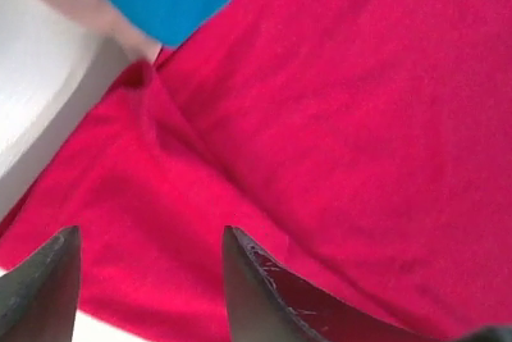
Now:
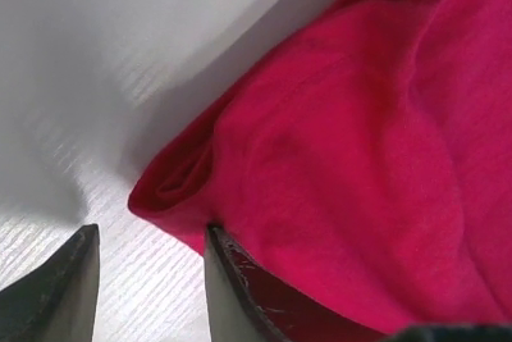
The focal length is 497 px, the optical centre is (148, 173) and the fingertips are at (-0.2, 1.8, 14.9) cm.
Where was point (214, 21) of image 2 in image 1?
[27, 115]
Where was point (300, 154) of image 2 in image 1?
[118, 194]
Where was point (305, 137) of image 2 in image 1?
[121, 182]
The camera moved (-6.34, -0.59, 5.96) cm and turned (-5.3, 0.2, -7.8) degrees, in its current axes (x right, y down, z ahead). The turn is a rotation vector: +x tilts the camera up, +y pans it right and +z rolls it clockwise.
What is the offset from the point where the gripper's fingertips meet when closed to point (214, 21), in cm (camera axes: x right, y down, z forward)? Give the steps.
Same point in image 1: (27, 115)
Lens distortion: small
Corrected for the turn = (27, 115) rotated by (5.3, -0.2, 7.8) degrees = (35, 51)
Disparity in x = 35 - 214 = -179 px
Pixels from centre = 35 - 148 = -113 px
Depth = (focal length × move right - pixels from centre × move ahead) / disparity = (497 × (-6.34) - (-113) × 5.96) / (-179) = (-3150.98 - (-673.48)) / (-179) = -2477.5 / (-179) = 13.8 cm
Right of the camera = (x - centre x) × depth / focal length = (214 - 148) × 13.8 / 497 = 1.8 cm
Down from the camera = (y - centre y) × depth / focal length = (21 - 173) × 13.8 / 497 = -4.2 cm
Offset = (right, down, depth) - fingertips = (1.8, -4.2, 13.8) - (-0.2, 1.8, 14.9) = (2.0, -6.0, -1.1) cm
Between the fingers? no
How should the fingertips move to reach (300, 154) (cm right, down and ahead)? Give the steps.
Same point in image 1: (118, 194)
Lens distortion: small
Corrected for the turn = (118, 194) rotated by (5.3, -0.2, 7.8) degrees = (117, 144)
Disparity in x = 117 - 300 = -183 px
Pixels from centre = 117 - 148 = -31 px
Depth = (focal length × move right - pixels from centre × move ahead) / disparity = (497 × (-6.34) - (-31) × 5.96) / (-183) = (-3150.98 - (-184.76)) / (-183) = -2966.22 / (-183) = 16.2 cm
Right of the camera = (x - centre x) × depth / focal length = (300 - 148) × 16.2 / 497 = 5.0 cm
Down from the camera = (y - centre y) × depth / focal length = (154 - 173) × 16.2 / 497 = -0.6 cm
Offset = (right, down, depth) - fingertips = (5.0, -0.6, 16.2) - (-0.2, 1.8, 14.9) = (5.2, -2.4, 1.3) cm
Between the fingers? no
